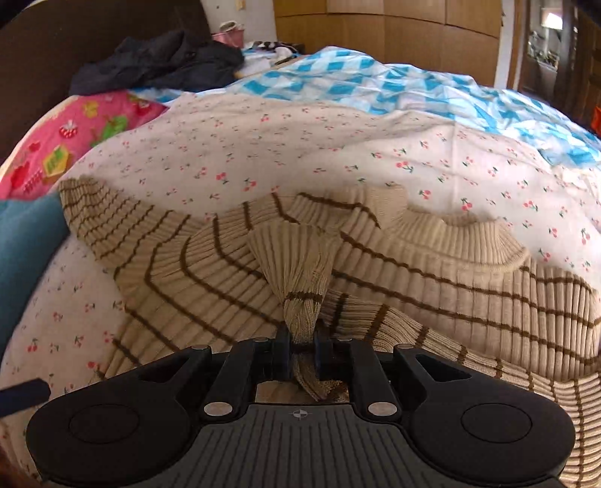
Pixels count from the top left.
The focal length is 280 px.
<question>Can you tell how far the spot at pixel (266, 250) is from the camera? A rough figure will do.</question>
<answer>189 millimeters</answer>
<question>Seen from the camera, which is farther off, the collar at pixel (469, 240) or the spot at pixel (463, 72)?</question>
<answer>the spot at pixel (463, 72)</answer>
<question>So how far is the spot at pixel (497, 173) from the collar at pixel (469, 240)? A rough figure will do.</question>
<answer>141 millimeters</answer>
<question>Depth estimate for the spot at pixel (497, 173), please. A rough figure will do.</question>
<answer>257 millimeters</answer>
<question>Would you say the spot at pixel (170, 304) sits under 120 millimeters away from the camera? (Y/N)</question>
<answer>N</answer>
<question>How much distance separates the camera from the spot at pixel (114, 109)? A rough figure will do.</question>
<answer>460 millimeters</answer>
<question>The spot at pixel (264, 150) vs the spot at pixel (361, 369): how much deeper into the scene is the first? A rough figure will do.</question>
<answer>253 millimeters</answer>
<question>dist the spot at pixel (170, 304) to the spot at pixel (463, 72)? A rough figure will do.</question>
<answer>2212 millimeters</answer>
